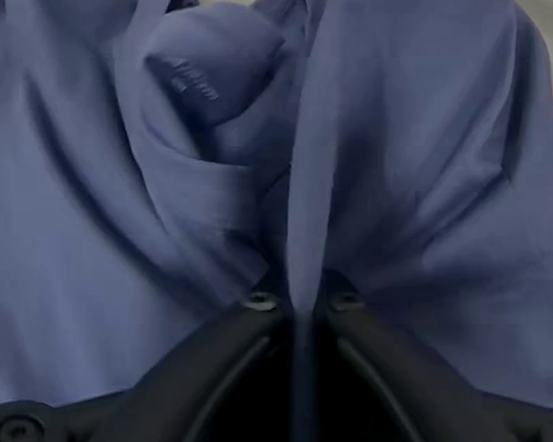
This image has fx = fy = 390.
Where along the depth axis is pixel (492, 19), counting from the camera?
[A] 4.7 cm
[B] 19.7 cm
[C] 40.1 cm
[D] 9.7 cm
[D] 9.7 cm
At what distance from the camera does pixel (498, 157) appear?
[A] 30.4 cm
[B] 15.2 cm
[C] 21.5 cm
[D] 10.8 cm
[D] 10.8 cm
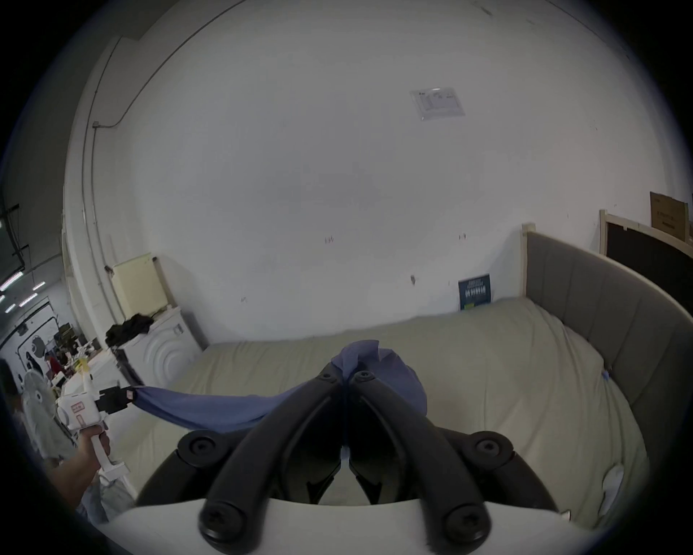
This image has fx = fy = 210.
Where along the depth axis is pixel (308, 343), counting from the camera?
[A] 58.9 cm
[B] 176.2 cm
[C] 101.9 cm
[C] 101.9 cm
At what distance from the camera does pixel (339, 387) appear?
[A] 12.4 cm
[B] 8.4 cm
[B] 8.4 cm
